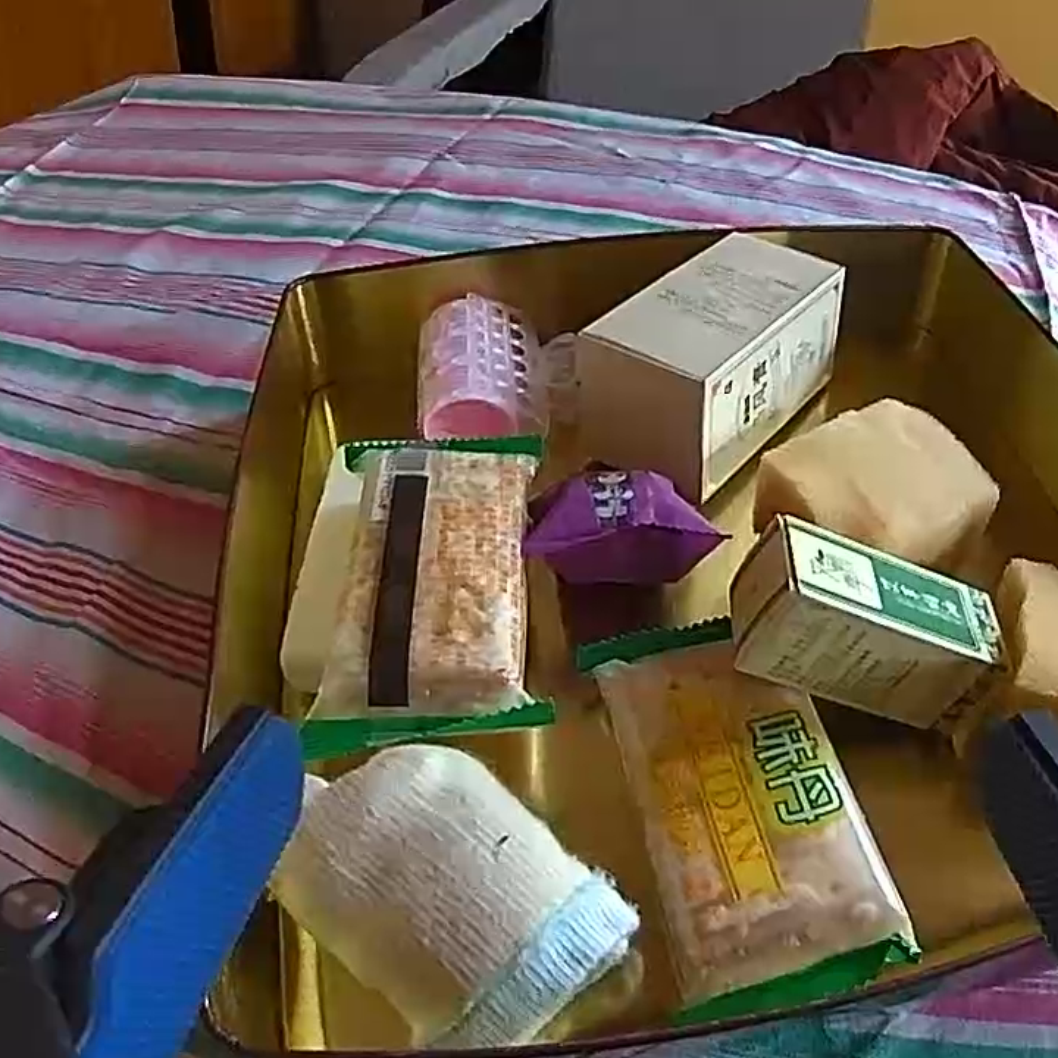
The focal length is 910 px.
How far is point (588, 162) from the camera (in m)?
0.520
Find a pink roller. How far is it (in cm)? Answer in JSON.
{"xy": [478, 347], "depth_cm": 32.0}
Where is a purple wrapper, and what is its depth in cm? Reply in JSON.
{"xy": [625, 526], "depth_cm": 25.0}
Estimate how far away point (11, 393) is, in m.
0.348
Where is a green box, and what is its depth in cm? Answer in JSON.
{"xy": [860, 622], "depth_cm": 21.1}
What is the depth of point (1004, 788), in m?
0.104
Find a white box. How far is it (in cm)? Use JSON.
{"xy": [713, 354], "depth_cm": 28.5}
